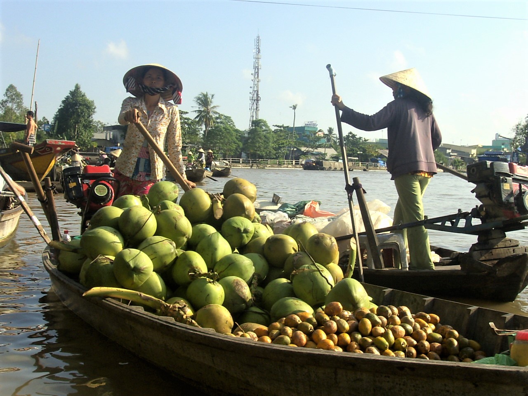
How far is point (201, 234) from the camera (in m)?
3.19
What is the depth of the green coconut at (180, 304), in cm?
274.6
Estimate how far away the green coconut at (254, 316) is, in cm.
278.3
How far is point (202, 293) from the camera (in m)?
2.70
